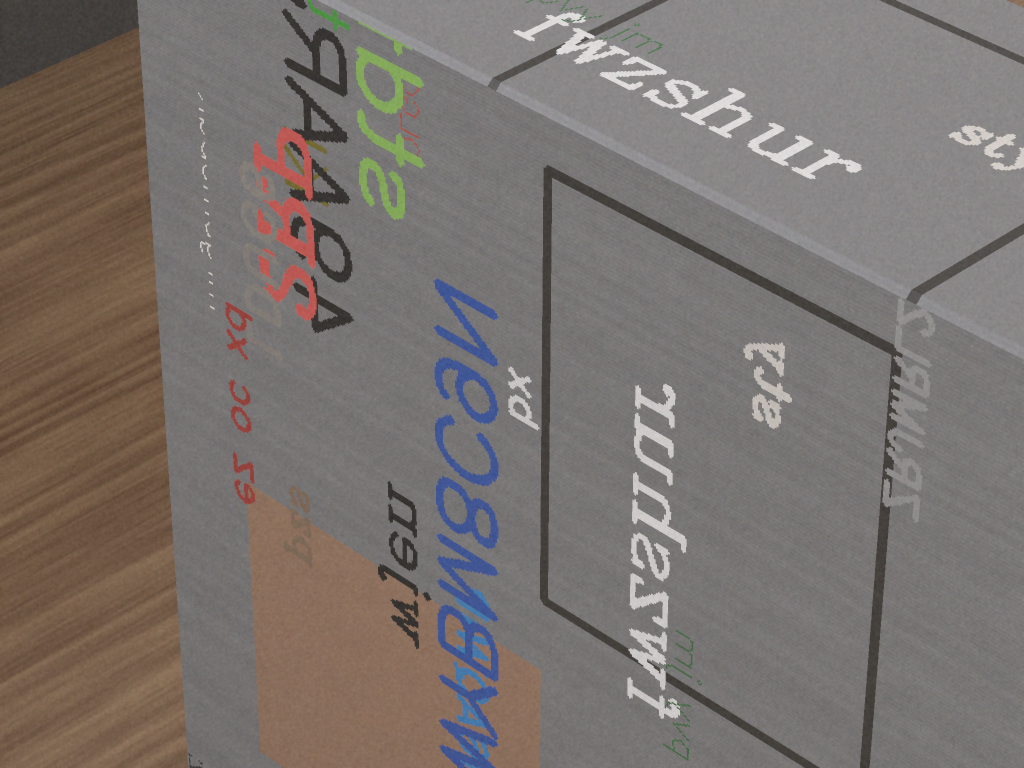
### Distance of point 573,1 from the lens, in m?
0.392

### Distance of point 835,658 from the lens, in m?
0.374

### Distance of point 469,602 from the lens, in m?
0.421

### Distance of point 139,366 from the lens, in m?
0.862

### Distance of point 437,765 from the lens, in m?
0.442

### Distance of point 420,239 from the lens, in m?
0.398

### Estimate depth: point 366,141. (Unit: m)
0.398

### What is the direct line distance between point 366,141 and point 437,765, in m?
0.088

